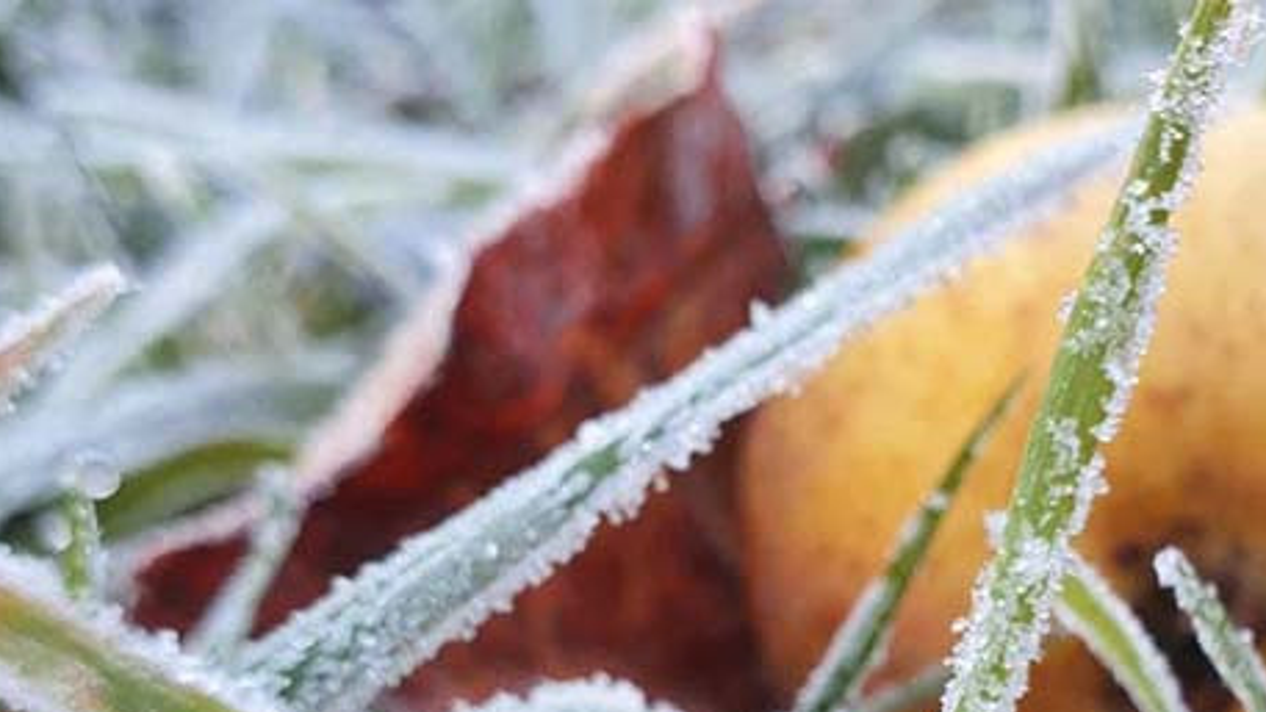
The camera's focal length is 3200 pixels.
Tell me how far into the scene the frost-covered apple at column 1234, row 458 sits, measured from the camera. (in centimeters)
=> Close to 24.2 centimeters.
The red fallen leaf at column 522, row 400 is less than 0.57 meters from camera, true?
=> Yes
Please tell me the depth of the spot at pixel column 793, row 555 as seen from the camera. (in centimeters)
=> Looks like 25.5 centimeters.
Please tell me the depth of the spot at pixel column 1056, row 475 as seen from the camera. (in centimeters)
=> The spot at pixel column 1056, row 475 sits about 18.6 centimeters away.
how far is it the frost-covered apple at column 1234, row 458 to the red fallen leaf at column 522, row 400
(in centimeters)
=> It comes to 5.9 centimeters.
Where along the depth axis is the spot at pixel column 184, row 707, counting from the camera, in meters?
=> Close to 0.196 meters.
